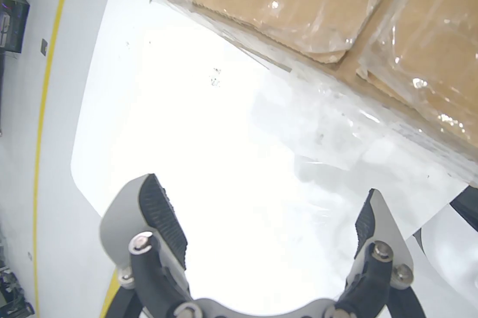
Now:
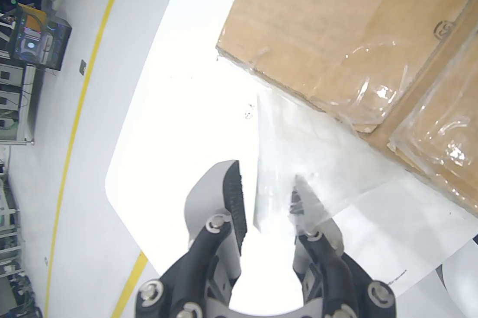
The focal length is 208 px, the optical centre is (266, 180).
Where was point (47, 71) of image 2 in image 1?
[7, 54]
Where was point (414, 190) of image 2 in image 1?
[391, 154]
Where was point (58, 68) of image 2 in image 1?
[18, 50]
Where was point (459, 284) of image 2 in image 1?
[437, 249]
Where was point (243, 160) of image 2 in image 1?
[213, 132]
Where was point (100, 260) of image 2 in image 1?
[84, 251]
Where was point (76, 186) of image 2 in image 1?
[50, 177]
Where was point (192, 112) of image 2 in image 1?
[154, 82]
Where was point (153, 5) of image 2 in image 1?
out of view
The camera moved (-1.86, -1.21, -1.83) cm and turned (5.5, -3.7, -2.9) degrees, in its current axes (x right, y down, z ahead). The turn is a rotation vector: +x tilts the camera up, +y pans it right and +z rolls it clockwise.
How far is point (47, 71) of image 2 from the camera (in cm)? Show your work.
Match in image 1: (7, 54)
Lens distortion: too large to triangulate
Estimated depth ~ 211.2 cm
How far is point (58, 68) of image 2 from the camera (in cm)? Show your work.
Match in image 1: (18, 50)
Lens distortion: too large to triangulate
Estimated depth ~ 193.2 cm
